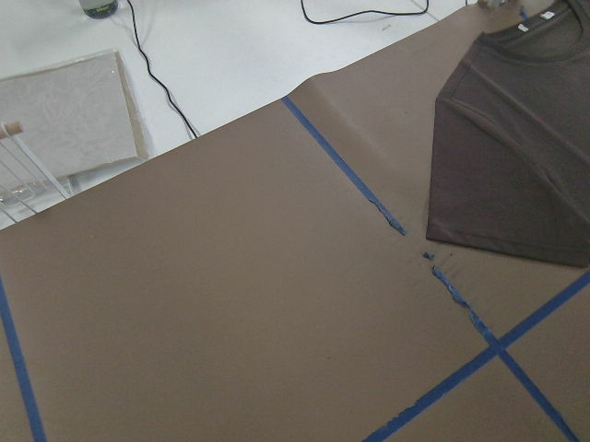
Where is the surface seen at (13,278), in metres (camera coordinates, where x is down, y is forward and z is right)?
(0.060, 0.468, -0.309)

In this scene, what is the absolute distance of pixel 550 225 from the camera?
1.574ft

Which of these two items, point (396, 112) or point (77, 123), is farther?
point (77, 123)

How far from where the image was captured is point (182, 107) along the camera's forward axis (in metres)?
0.728

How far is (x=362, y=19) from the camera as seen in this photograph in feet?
2.726

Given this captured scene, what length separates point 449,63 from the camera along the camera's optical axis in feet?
2.016

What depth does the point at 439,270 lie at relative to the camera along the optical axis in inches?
18.04

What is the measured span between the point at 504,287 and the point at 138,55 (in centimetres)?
72.6

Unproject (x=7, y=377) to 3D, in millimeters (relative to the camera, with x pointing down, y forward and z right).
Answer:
(150, 416, -281)

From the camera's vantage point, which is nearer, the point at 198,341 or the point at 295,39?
the point at 198,341

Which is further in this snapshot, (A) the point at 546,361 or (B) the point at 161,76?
(B) the point at 161,76

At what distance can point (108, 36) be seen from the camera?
82.8 cm

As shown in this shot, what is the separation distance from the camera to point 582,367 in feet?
1.327

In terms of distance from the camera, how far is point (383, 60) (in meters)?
0.621

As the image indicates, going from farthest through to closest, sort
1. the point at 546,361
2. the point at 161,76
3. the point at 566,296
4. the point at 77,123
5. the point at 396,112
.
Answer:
the point at 161,76 > the point at 77,123 > the point at 396,112 > the point at 566,296 > the point at 546,361

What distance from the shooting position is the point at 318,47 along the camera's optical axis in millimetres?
794

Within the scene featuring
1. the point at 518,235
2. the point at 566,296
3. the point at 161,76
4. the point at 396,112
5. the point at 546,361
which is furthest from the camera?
the point at 161,76

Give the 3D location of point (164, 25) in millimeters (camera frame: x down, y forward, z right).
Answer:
(-390, 841, -257)

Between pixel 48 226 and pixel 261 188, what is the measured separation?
253 mm

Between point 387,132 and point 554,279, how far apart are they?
25.6cm

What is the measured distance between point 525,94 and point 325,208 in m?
0.328

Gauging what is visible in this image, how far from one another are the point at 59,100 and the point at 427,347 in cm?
70.5
